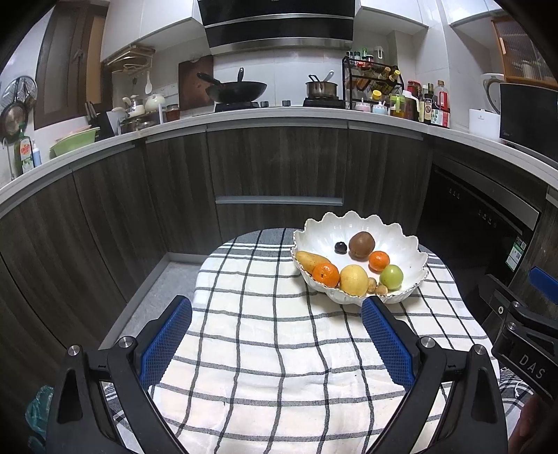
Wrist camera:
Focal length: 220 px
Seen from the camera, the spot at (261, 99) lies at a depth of 1188 mm.
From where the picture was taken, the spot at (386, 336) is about 78 mm away.
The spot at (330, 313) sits 349 mm from the camera.
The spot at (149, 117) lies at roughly 1109 mm from the camera.
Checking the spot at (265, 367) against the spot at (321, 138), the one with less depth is the spot at (265, 367).
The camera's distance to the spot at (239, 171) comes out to 904 mm.
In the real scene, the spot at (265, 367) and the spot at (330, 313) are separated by 149 mm, point to point.
